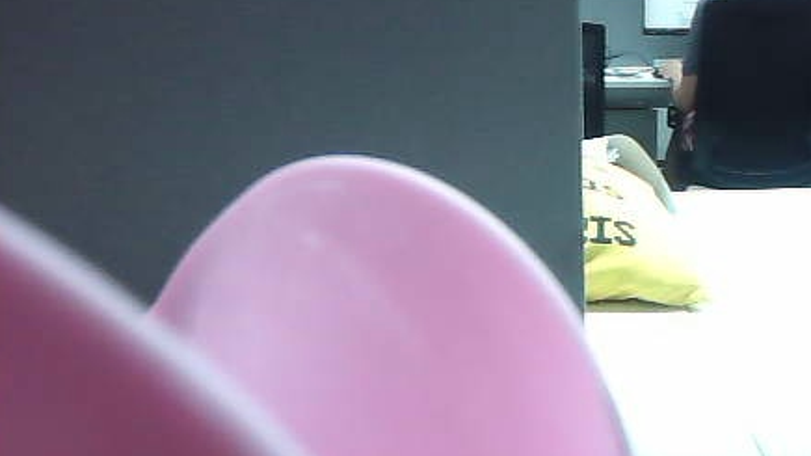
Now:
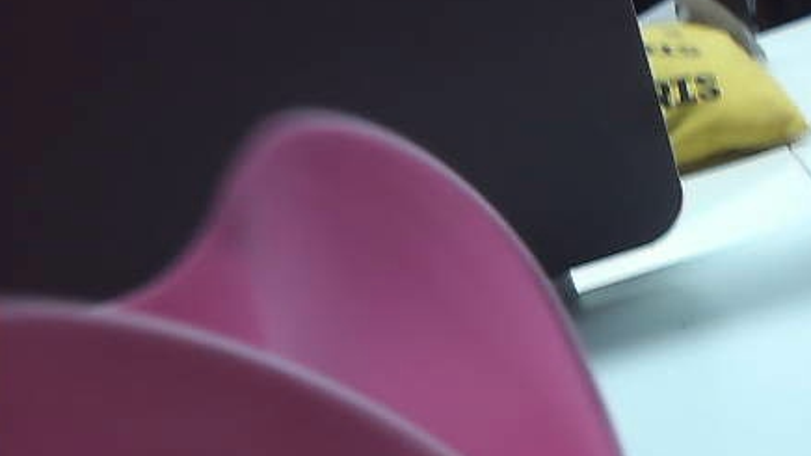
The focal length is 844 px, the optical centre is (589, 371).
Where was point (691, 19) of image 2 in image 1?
[619, 162]
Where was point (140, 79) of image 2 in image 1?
[17, 52]
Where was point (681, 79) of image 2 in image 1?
[602, 216]
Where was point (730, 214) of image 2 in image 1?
[623, 366]
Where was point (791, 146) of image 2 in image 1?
[690, 312]
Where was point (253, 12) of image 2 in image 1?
[175, 22]
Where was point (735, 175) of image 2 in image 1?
[634, 325]
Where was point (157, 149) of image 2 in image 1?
[11, 132]
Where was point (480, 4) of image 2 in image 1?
[429, 93]
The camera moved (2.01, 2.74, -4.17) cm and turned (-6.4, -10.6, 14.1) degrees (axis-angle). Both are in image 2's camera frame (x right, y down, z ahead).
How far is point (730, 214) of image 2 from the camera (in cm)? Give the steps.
Same point in image 1: (623, 366)
Lens distortion: small
Without the rotation = (623, 366) rotated by (6.4, 10.6, -14.1) degrees = (768, 243)
Shift in x = 768 - 730 = 38 px
Pixels from centre = 768 - 589 = 179 px
Depth = (focal length · move right - pixels from centre · move ahead) / shift = (844 · 2.01 - 179 · (-4.17)) / 38 = (1696.44 - (-746.43)) / 38 = 2442.87 / 38 = 64.3 cm
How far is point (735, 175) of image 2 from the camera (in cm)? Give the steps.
Same point in image 1: (634, 325)
Lens distortion: small
Without the rotation = (634, 325) rotated by (6.4, 10.6, -14.1) degrees = (769, 198)
Shift in x = 769 - 735 = 34 px
Pixels from centre = 769 - 589 = 180 px
Depth = (focal length · move right - pixels from centre · move ahead) / shift = (844 · 2.01 - 180 · (-4.17)) / 34 = (1696.44 - (-750.6)) / 34 = 2447.04 / 34 = 72.0 cm
